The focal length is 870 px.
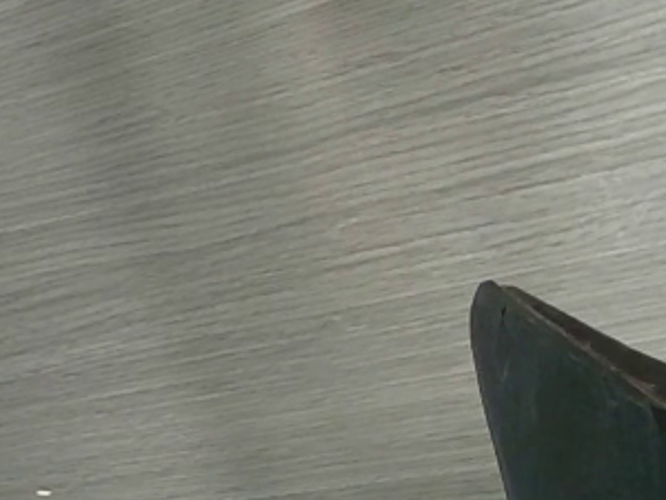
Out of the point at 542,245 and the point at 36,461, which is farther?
the point at 36,461

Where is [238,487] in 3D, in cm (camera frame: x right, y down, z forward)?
(-3.6, 8.9, 33.5)

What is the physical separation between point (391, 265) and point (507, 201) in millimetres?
43

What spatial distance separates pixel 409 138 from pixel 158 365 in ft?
0.417

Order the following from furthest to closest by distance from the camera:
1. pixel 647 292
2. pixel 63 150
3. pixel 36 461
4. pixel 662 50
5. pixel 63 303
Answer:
1. pixel 36 461
2. pixel 63 303
3. pixel 63 150
4. pixel 647 292
5. pixel 662 50

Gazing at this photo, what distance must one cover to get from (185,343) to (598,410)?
0.229 metres

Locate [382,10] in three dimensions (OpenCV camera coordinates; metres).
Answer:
(0.015, -0.072, 0.260)

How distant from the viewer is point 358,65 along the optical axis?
268mm

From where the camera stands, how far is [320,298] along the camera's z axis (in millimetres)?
299

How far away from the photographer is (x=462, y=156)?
10.72 inches

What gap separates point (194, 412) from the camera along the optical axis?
0.327 metres

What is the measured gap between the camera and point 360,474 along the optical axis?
321 millimetres

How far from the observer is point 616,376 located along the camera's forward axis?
102mm

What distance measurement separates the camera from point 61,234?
0.311 meters

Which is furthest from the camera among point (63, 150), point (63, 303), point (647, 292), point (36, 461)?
point (36, 461)

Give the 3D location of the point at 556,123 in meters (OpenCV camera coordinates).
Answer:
(0.065, -0.038, 0.263)

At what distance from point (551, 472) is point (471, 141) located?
6.42 inches

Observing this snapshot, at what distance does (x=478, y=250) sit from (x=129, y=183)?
119 mm

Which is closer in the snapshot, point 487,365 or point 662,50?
point 487,365

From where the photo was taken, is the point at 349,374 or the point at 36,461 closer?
the point at 349,374

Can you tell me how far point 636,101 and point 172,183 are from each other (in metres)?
0.148

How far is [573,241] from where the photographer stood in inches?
10.83

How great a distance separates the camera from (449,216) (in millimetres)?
280
